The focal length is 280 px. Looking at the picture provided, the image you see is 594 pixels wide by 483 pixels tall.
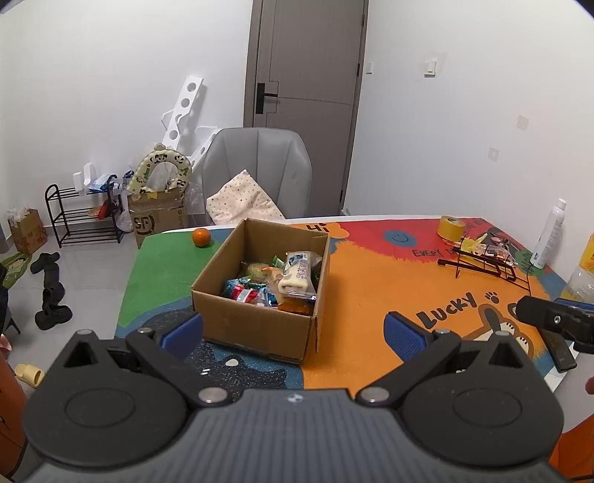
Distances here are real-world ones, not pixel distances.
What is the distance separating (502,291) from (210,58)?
2074mm

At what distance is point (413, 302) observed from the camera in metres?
0.488

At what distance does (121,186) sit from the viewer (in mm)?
1563

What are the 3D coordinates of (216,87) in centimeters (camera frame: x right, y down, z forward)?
(-55.7, -114.3, 167.9)

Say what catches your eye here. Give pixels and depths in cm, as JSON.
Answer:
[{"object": "snacks", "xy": [297, 275], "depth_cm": 38.0}, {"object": "worktop", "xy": [371, 282], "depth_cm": 53.4}, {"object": "box", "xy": [256, 327], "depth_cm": 32.5}]

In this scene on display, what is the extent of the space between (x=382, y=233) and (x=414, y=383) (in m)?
0.694

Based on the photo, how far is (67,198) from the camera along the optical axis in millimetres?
1706

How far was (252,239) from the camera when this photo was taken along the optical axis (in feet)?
1.656

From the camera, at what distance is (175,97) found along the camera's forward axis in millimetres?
1625

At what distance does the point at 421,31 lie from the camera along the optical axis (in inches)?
43.38

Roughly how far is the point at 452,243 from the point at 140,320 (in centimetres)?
79.4

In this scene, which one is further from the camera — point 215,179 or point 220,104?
point 220,104

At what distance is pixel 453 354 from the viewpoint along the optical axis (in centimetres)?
7.8

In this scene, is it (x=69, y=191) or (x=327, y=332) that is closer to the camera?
(x=327, y=332)

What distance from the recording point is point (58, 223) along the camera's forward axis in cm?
173.3

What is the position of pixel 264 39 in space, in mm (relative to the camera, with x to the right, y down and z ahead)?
(-214, -1487, 1562)

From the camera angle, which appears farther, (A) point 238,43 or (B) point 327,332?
(A) point 238,43

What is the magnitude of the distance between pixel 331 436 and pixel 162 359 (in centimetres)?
5.3
